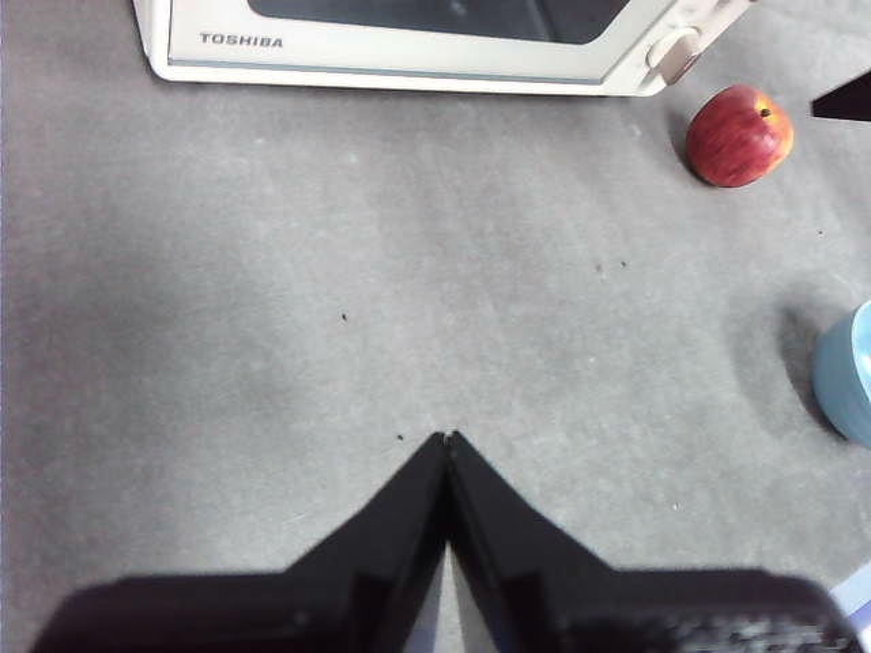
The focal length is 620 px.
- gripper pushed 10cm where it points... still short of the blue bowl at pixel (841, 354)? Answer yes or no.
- yes
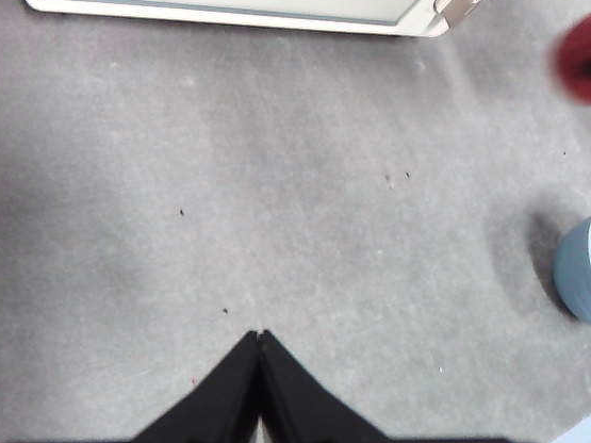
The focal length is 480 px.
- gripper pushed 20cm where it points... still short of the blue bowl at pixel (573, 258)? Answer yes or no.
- yes
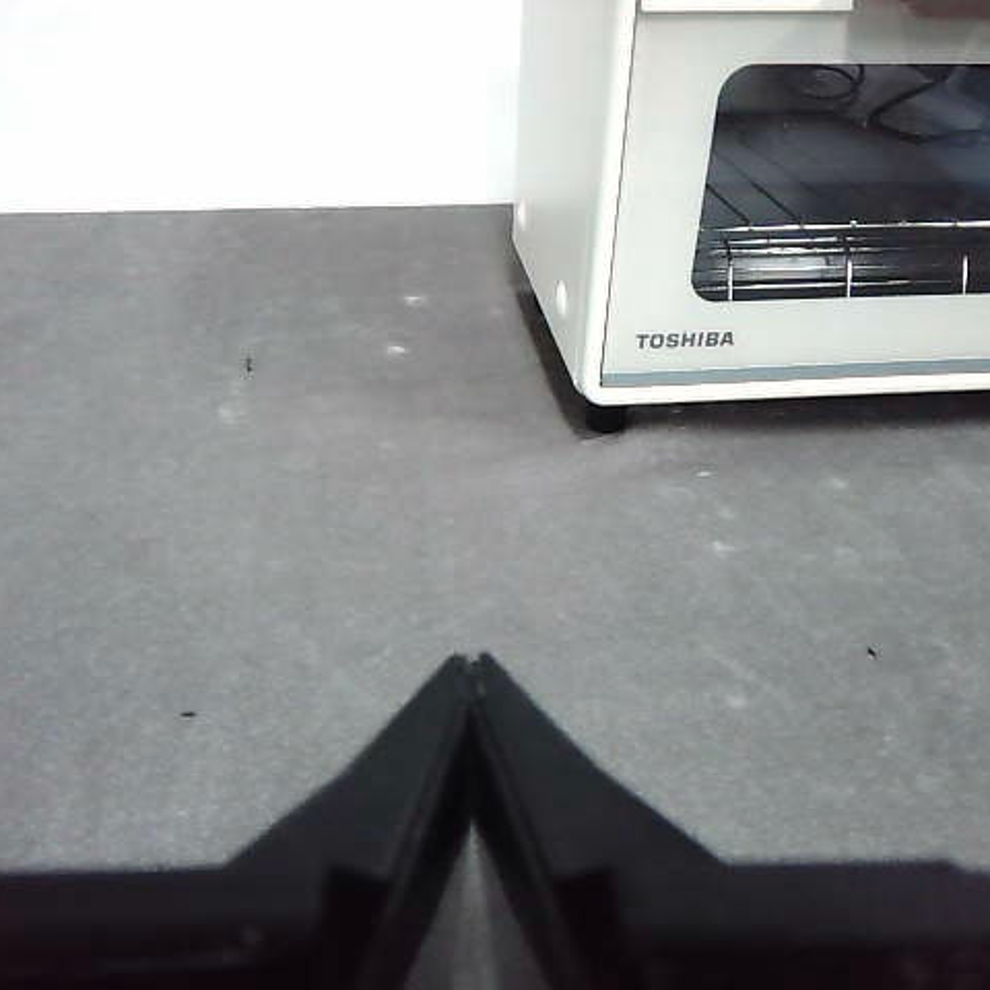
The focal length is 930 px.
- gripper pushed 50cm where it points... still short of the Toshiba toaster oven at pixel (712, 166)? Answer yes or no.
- no
